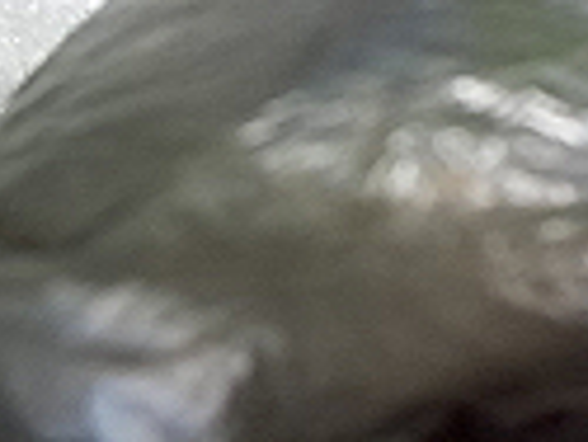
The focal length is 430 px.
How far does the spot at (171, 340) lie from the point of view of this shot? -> 10 centimeters.
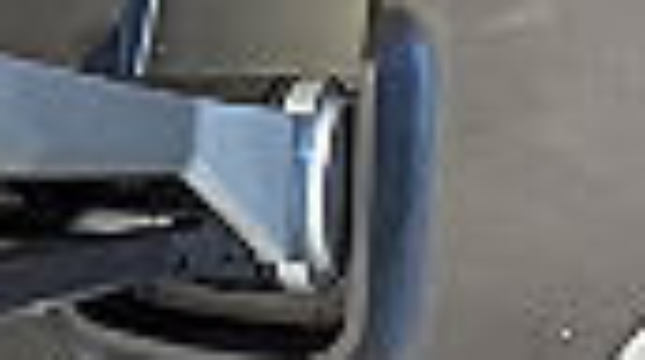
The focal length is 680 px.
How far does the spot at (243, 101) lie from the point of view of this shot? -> 37 centimeters.
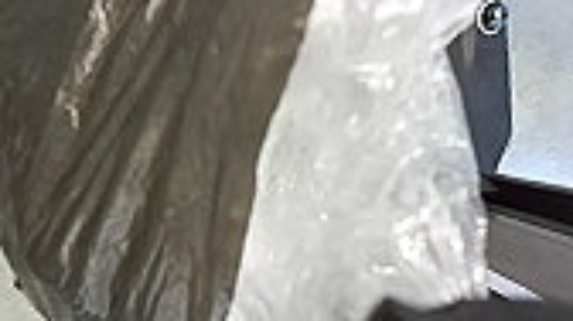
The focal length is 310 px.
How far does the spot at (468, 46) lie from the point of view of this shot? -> 52 centimeters.
